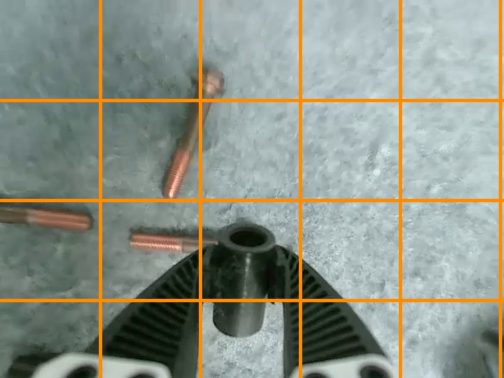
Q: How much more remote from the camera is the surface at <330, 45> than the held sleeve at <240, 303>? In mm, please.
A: 99
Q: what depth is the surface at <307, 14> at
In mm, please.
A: 214
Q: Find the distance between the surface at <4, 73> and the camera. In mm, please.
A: 200
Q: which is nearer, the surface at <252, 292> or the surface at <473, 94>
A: surface at <252, 292>
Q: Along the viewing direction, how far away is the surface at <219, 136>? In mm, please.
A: 209
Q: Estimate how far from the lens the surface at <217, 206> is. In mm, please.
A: 208
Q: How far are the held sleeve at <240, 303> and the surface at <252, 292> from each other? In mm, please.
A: 5
